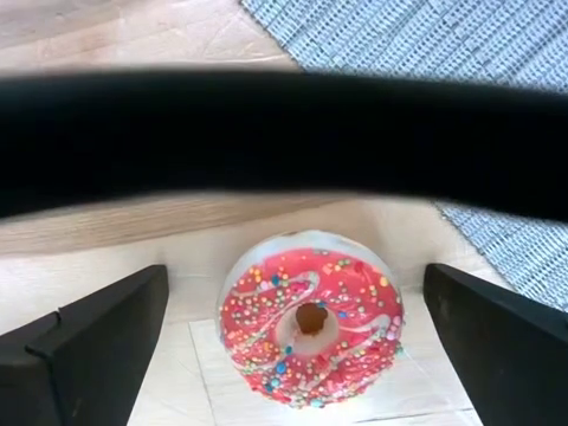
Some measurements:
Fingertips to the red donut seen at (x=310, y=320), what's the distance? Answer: 0.4 in
